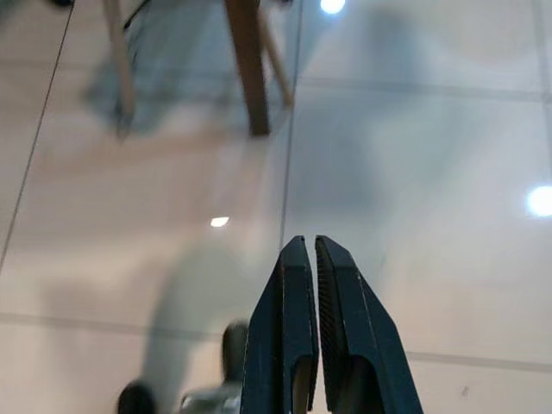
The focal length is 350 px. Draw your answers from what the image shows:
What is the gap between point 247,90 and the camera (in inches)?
24.87

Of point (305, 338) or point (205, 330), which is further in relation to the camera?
point (205, 330)

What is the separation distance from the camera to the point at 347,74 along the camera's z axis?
33.42 inches

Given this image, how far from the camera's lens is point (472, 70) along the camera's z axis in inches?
33.07

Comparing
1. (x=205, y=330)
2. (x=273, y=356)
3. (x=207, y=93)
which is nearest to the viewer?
(x=273, y=356)

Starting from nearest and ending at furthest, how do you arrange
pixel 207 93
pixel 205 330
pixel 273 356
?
pixel 273 356 → pixel 205 330 → pixel 207 93

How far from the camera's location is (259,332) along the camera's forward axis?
0.07 meters

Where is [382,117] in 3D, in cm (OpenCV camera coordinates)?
(25.2, -20.5, 83.1)

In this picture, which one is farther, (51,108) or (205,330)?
(51,108)

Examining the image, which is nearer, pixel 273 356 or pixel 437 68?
pixel 273 356

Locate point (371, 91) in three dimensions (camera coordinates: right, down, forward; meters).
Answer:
(0.228, -0.270, 0.840)

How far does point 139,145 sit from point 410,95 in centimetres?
67.4

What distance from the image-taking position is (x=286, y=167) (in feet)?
2.61

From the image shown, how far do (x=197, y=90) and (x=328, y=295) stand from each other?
86.0 cm

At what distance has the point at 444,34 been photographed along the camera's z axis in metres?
0.86

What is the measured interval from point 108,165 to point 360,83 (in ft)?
2.13

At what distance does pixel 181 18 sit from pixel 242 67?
46.1cm

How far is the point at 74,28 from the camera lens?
91.9cm

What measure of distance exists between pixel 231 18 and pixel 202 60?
1.420 ft

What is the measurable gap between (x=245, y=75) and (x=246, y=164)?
0.26 meters

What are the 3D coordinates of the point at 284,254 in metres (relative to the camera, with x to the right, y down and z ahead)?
(0.002, 0.014, 0.095)

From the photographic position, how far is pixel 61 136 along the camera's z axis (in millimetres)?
865

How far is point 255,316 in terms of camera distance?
3.12 inches
